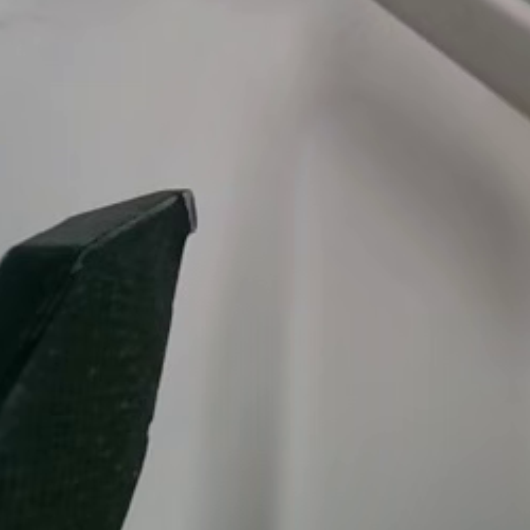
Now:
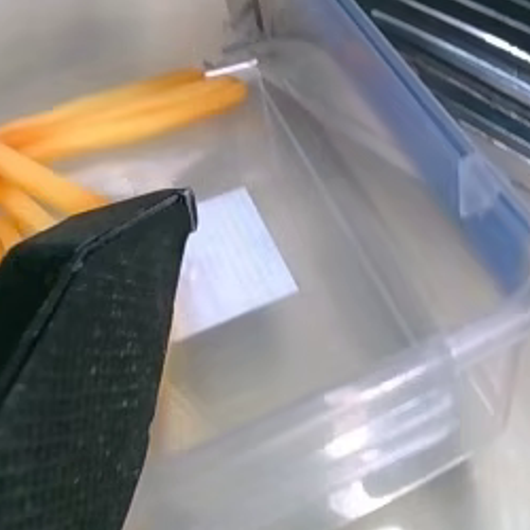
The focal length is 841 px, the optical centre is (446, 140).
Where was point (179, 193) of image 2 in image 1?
on the gripper
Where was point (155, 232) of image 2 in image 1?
on the gripper
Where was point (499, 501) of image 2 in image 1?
out of view
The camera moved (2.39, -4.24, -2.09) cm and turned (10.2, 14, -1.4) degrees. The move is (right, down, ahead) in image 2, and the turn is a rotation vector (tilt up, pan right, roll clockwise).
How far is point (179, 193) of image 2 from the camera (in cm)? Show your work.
In image 1: it moves with the camera, so can't triangulate
Depth by eye ≈ 9.9 cm
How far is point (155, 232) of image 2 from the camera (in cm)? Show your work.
In image 1: it moves with the camera, so can't triangulate
Depth by eye ≈ 9.0 cm
